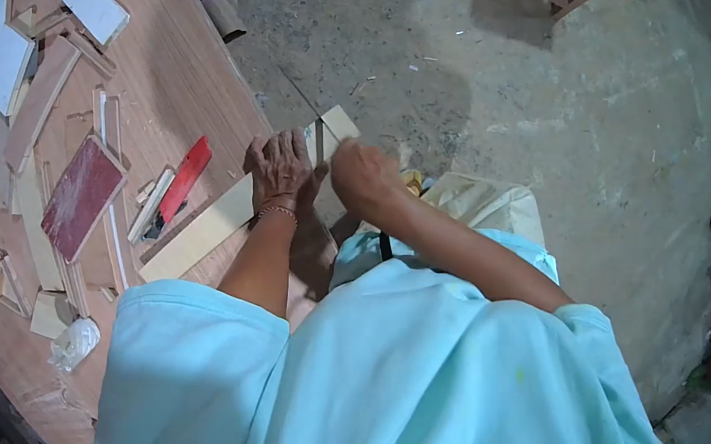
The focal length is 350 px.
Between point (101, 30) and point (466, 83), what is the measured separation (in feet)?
3.815

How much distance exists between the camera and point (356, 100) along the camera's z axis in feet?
3.896

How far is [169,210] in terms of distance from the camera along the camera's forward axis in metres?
0.455

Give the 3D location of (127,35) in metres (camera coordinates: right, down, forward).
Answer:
(-0.343, -0.299, 0.401)

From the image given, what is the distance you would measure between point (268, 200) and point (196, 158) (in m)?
0.126

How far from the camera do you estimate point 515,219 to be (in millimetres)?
580

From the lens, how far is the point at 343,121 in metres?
0.449

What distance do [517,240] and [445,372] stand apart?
1.017ft

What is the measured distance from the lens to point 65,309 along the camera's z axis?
49.3 cm

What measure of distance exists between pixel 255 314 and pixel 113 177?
1.187 feet

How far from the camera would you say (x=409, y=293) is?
9.68 inches

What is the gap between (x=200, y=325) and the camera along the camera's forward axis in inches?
8.16

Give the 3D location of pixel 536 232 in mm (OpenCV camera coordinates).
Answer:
(341, 17, 593)

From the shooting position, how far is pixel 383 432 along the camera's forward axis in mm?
150

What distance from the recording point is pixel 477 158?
49.86 inches

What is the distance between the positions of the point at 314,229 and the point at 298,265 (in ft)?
0.188

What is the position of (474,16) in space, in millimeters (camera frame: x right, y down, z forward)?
(479, -789, 1125)

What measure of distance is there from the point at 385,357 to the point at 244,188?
0.346 metres
